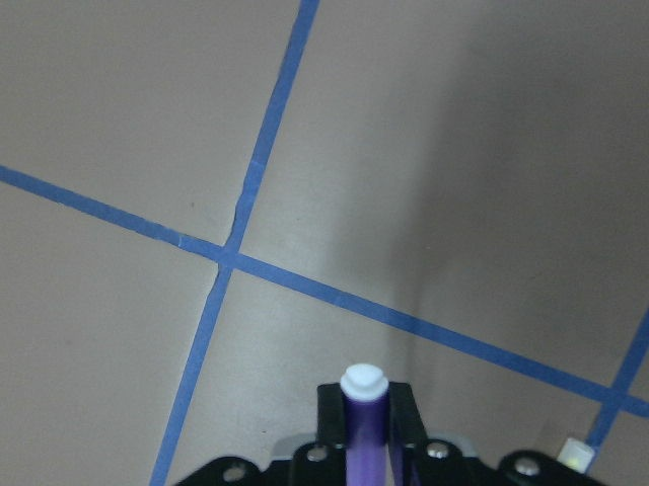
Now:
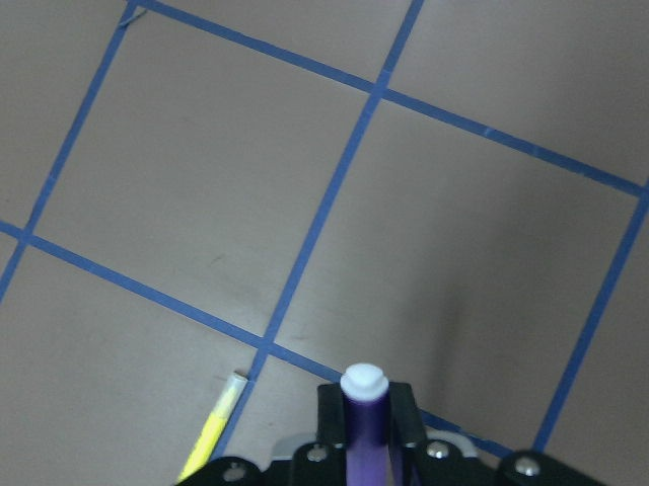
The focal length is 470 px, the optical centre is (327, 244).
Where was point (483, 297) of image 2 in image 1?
out of view
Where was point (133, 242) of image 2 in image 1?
[398, 257]
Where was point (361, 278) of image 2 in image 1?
out of view
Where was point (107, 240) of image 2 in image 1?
[358, 256]
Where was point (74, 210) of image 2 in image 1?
[300, 213]
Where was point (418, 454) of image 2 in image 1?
on the gripper
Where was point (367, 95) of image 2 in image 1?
out of view
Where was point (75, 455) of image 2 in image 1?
out of view
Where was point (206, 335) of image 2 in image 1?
[522, 387]
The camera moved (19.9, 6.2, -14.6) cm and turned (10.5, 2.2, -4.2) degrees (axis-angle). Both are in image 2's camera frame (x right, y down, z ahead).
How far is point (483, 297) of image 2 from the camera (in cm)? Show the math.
Match in image 1: out of view, so can't triangulate
Estimated depth ≈ 38.8 cm
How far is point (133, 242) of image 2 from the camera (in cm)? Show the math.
Match in image 1: (398, 257)
Lens distortion: small
With the camera's turn undone = (398, 257) rotated by (-10.5, -2.2, 4.2) degrees = (377, 349)
Disparity in x = 377 − 133 = 244 px
Pixels from centre = 377 − 327 = 50 px
Depth = (focal length × move right − pixels from centre × move ahead) ÷ disparity = (470 × 19.9 − 50 × (-14.6)) ÷ 244 = (9353 − (-730)) ÷ 244 = 10083 ÷ 244 = 41.3 cm
